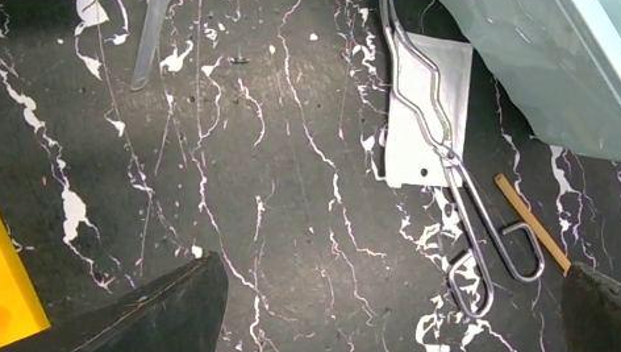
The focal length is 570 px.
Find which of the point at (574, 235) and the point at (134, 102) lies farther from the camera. The point at (574, 235)
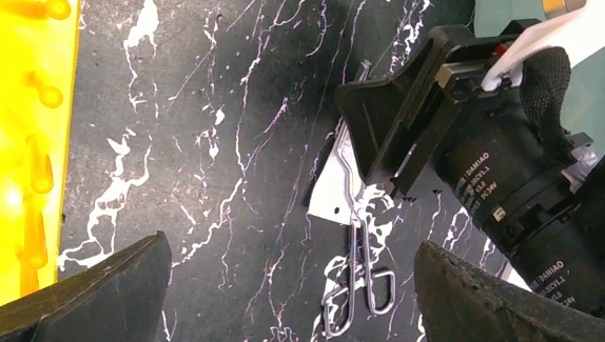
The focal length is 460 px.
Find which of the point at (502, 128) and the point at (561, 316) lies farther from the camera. The point at (502, 128)
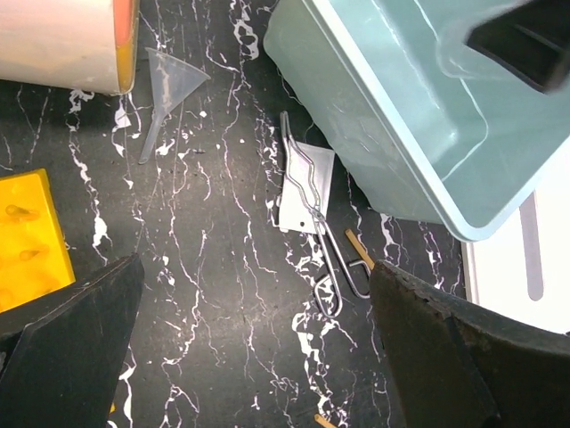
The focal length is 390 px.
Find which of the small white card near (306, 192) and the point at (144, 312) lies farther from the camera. The small white card near (306, 192)
